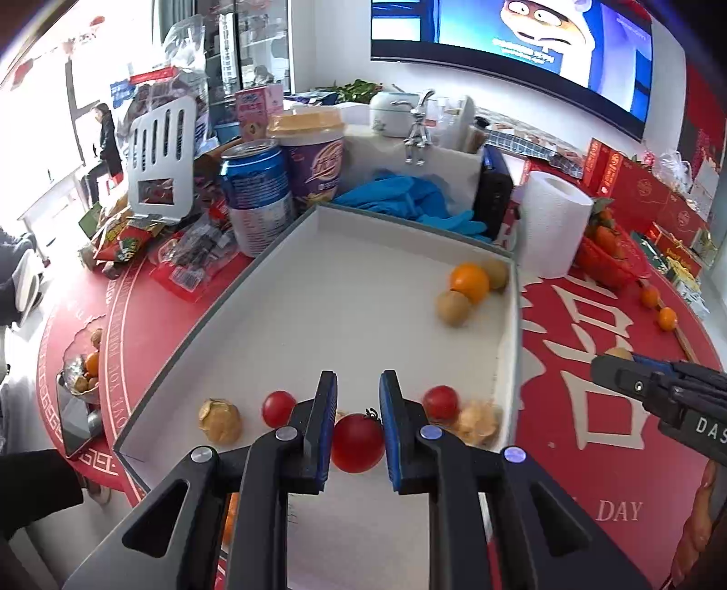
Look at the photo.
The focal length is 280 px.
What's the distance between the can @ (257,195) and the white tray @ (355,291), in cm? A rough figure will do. It comes to 12 cm.
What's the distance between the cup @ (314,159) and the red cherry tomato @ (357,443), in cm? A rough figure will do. It comes to 24 cm.
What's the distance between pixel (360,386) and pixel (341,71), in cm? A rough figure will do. It comes to 211 cm.
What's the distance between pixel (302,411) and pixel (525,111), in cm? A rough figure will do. It comes to 199 cm.
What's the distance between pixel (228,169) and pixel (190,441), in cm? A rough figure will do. It comes to 22 cm.
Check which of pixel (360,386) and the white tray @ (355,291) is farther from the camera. The farther one is the white tray @ (355,291).
